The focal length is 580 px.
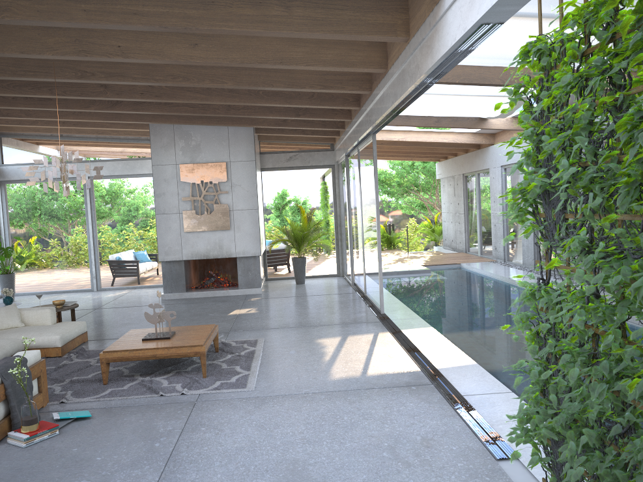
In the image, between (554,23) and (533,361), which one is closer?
(533,361)

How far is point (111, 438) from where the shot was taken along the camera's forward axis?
173 inches

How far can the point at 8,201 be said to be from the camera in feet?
44.0

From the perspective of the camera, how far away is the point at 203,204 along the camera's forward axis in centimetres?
1151

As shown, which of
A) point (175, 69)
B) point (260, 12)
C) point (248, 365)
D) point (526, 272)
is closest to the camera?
point (260, 12)

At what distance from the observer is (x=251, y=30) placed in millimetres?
5082

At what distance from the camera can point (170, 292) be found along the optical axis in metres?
11.7

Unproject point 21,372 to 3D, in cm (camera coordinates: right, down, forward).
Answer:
(-250, 110, 483)

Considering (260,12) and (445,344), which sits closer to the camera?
(260,12)

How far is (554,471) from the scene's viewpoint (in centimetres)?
263

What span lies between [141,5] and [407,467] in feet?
14.1

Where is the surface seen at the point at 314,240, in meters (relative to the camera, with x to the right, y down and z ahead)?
(-0.16, -0.01, 12.69)

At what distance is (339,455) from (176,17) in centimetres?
384

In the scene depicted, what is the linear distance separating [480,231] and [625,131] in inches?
601

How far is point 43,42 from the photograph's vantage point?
6.11 metres

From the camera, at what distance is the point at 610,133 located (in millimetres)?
2060

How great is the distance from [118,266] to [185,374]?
27.6 feet

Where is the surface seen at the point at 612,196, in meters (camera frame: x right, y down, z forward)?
(1.06, -0.16, 2.09)

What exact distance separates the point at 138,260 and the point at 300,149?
464cm

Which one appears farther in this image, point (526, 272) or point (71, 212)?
point (71, 212)

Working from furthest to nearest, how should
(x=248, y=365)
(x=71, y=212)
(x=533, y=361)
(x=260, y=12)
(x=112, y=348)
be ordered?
1. (x=71, y=212)
2. (x=248, y=365)
3. (x=112, y=348)
4. (x=260, y=12)
5. (x=533, y=361)

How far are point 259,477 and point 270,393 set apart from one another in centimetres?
166

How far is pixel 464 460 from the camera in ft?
12.2
